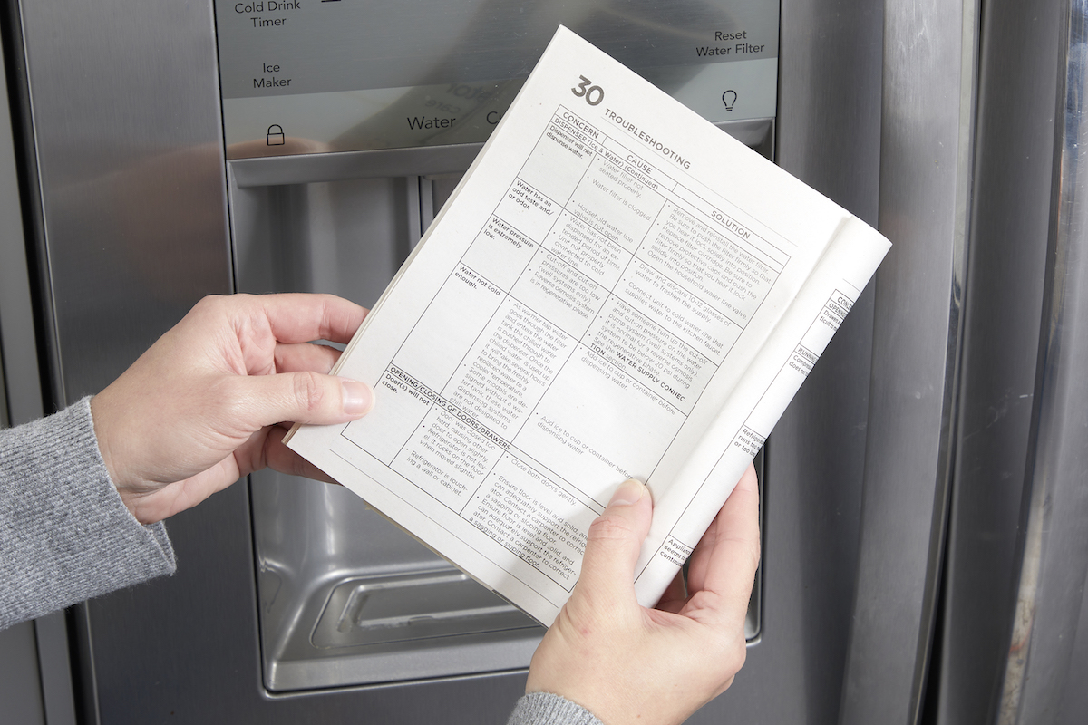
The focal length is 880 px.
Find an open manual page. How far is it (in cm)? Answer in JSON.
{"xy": [589, 332], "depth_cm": 35.7}
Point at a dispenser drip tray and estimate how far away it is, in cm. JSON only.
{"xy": [412, 611], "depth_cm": 48.3}
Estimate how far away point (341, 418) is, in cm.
35.5
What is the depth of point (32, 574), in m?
0.375
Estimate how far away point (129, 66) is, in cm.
37.3
